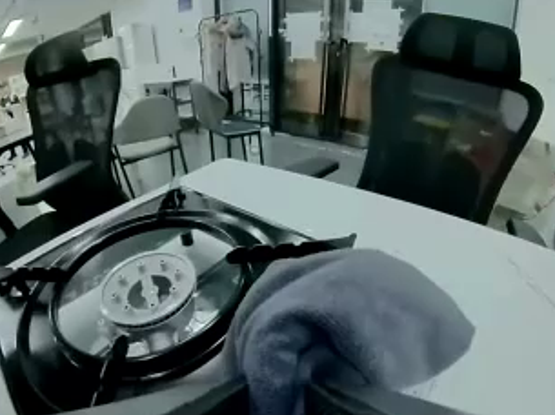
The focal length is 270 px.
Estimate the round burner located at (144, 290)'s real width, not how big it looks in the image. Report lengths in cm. approximately 6.7cm
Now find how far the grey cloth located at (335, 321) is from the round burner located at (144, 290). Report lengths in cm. approximately 13.4cm
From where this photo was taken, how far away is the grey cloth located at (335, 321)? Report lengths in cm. approximately 10.0cm
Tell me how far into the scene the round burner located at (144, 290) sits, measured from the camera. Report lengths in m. approximately 0.173m
